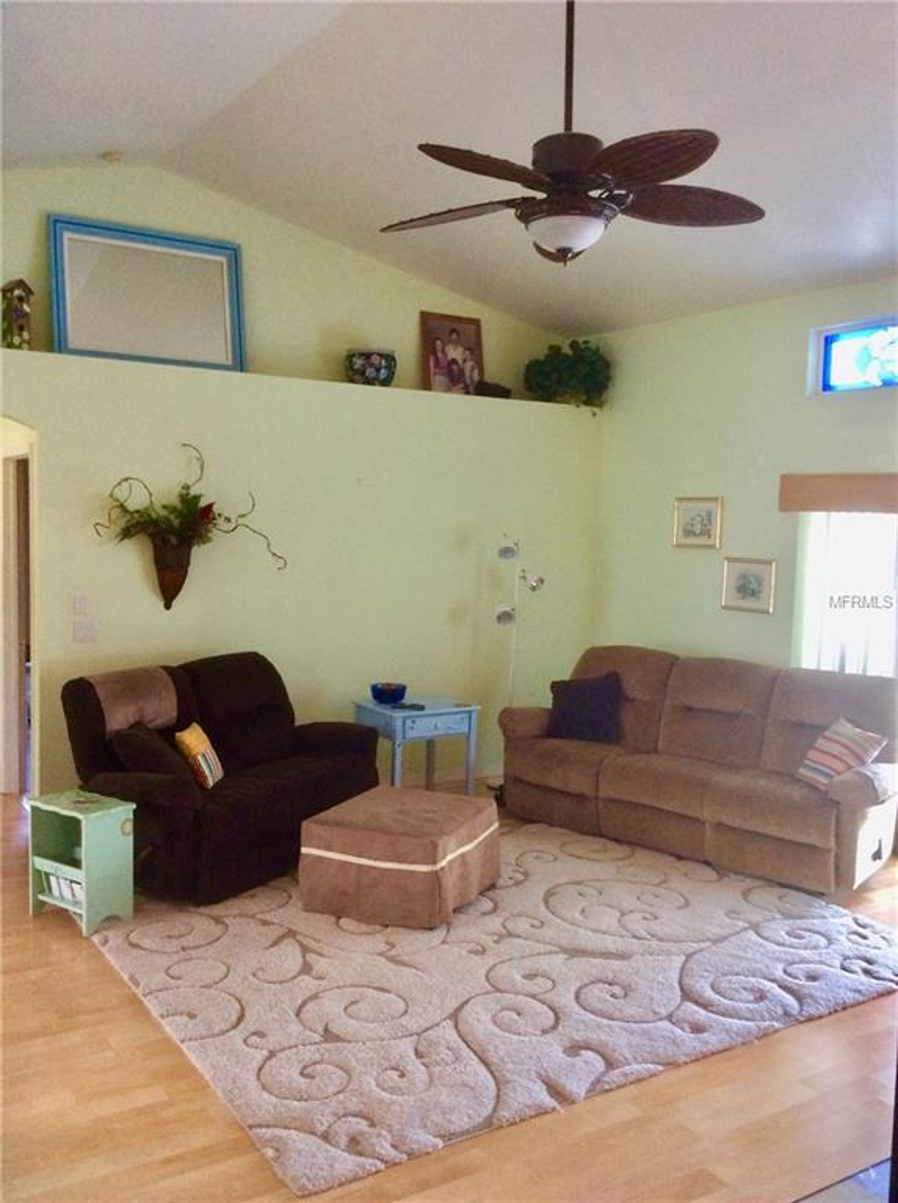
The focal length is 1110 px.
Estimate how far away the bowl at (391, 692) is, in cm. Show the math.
Opposite edges: (370, 692), (407, 693)
Actual size ≈ 22.9 cm
Size in pixels = √((407 − 370)² + (693 − 692)²) = 37 px
Distance = focal length × actual size / size in pixels = 1110 × 22.9 / 37 = 687.0 cm
